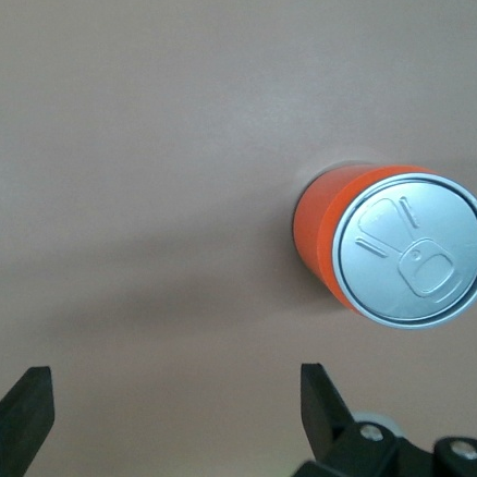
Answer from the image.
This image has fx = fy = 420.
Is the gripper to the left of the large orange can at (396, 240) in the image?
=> yep
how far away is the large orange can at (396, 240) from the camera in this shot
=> approximately 17 inches
